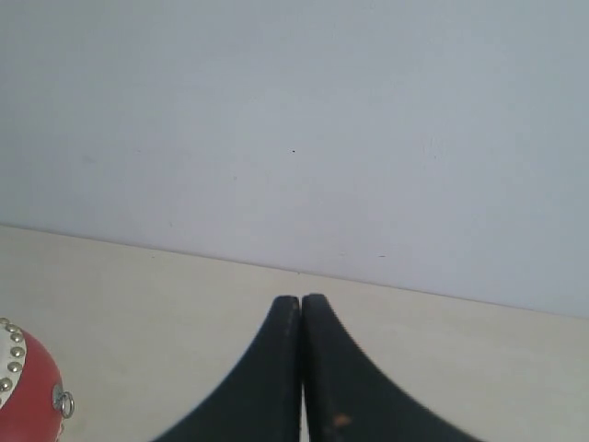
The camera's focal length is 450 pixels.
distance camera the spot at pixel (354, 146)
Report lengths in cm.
42.2 cm.
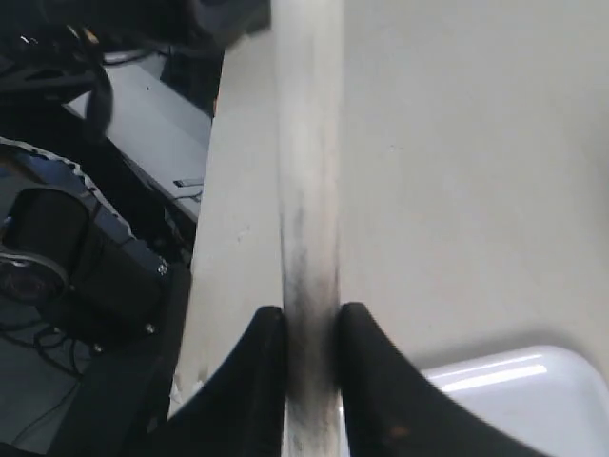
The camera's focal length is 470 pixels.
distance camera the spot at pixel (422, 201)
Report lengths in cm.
44.0 cm.
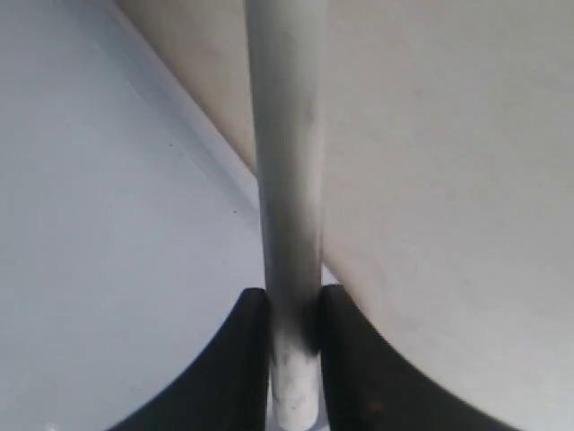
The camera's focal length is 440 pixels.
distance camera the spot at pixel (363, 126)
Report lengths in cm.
17.6 cm.
